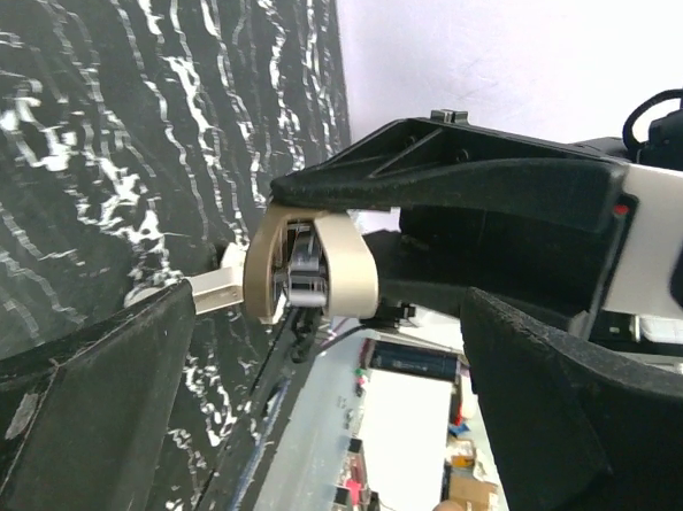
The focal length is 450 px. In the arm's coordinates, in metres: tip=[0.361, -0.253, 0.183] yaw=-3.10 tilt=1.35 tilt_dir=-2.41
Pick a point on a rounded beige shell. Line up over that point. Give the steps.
Rounded beige shell: pixel (348, 270)
Spot straight below the gripper: (324, 295)
Gap right in the image ≈ -0.003 m
Gap up in the image ≈ 0.010 m
Image right, in the arm's axes = (cos(yaw), sin(yaw)) = (cos(-3.10), sin(-3.10)) = (-0.999, -0.042)
Image up, in the arm's axes = (-sin(yaw), cos(yaw)) = (0.042, -0.999)
Move = gap right · image right + gap up · image up = -0.003 · (-0.999, -0.042) + 0.010 · (0.042, -0.999) = (0.003, -0.010) m
Target = tip + move = (0.361, -0.253) + (0.003, -0.010) = (0.364, -0.263) m
Length of the move = √(0.003² + (-0.010)²) = 0.010 m
Lined up already (within 0.02 m)? 0.010 < 0.02, so yes
